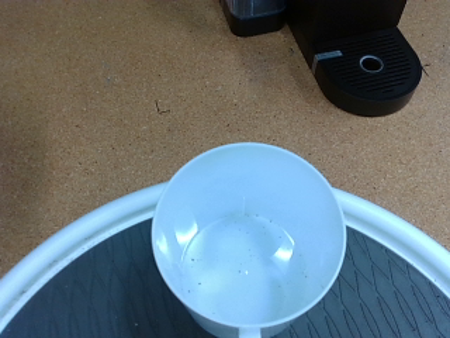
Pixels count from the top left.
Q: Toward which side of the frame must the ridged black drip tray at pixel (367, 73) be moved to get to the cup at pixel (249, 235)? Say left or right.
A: left
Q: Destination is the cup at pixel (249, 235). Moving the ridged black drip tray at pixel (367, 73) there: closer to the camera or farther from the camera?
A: closer
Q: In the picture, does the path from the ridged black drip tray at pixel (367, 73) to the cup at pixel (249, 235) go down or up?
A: down
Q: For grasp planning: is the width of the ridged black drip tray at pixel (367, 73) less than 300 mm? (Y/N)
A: Y
